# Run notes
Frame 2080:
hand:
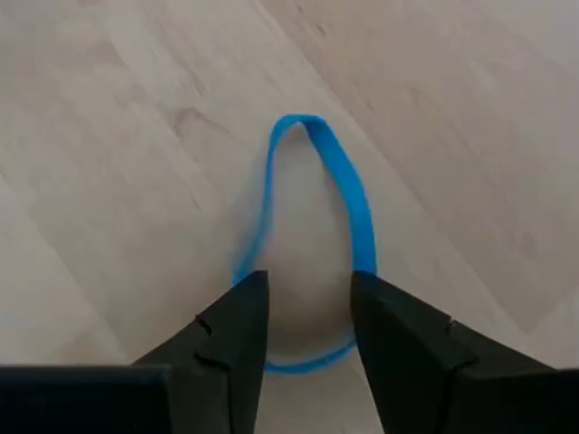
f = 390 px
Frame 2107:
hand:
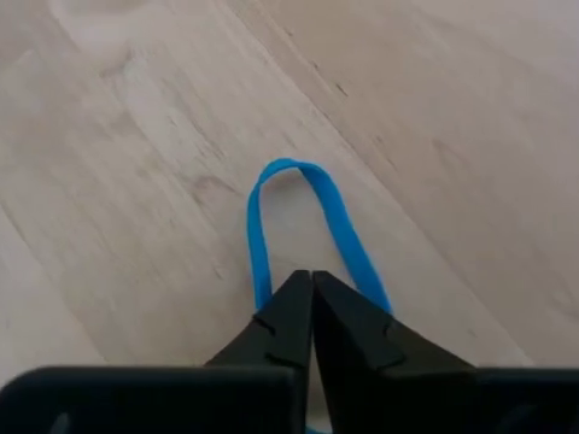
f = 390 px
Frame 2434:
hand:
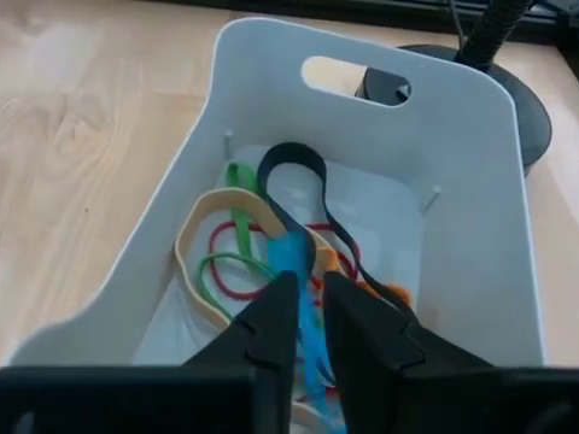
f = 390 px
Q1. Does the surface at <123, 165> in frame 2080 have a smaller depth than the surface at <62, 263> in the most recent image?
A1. yes

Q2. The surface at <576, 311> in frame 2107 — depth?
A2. 10 cm

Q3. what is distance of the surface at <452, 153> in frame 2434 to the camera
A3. 20 cm

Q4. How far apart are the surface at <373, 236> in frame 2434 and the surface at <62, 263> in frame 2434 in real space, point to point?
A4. 17 cm

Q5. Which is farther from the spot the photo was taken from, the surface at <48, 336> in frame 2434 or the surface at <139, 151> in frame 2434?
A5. the surface at <139, 151> in frame 2434

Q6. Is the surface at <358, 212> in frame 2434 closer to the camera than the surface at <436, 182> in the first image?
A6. no

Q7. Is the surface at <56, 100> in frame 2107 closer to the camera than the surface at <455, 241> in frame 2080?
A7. yes

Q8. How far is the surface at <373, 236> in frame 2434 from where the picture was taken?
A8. 22 cm

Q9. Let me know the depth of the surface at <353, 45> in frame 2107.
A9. 10 cm

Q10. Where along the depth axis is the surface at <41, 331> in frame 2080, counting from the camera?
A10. 10 cm

